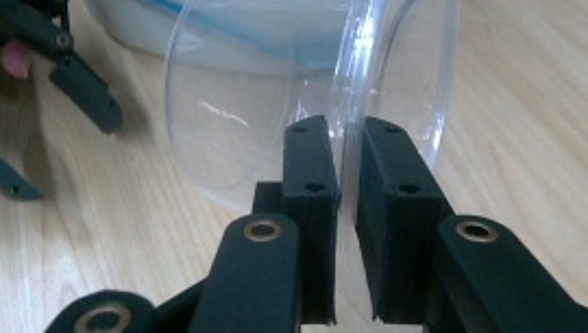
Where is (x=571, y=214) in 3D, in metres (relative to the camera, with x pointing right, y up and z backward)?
(0.143, -0.024, -0.244)

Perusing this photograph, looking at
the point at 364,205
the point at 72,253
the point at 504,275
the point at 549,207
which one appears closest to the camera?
the point at 504,275

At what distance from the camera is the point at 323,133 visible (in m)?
0.101

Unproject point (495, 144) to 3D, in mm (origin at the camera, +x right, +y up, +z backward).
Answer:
(113, 12, -264)

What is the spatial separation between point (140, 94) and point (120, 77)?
19 millimetres

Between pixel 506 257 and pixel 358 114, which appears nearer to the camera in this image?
pixel 506 257

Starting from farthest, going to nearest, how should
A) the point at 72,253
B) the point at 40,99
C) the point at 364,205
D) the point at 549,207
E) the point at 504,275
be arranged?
1. the point at 40,99
2. the point at 549,207
3. the point at 72,253
4. the point at 364,205
5. the point at 504,275

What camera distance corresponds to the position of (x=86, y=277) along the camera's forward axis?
0.218 metres

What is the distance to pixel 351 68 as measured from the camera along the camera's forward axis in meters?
0.097

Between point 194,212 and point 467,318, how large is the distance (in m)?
0.187

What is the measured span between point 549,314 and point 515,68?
0.904ft

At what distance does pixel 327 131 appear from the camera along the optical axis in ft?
0.334

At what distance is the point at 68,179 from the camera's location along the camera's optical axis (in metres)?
0.243

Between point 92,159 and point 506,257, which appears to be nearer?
point 506,257

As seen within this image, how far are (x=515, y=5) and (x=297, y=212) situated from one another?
318 millimetres

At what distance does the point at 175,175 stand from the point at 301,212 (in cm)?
17.9

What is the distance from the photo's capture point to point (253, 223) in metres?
0.075

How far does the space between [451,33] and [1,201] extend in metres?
0.227

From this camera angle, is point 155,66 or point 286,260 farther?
point 155,66

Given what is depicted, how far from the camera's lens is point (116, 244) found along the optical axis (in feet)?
0.743

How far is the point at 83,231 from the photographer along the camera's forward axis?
22.9 centimetres

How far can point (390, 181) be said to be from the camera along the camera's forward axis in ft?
0.265

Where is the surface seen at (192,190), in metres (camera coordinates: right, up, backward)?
(-0.051, -0.012, -0.242)
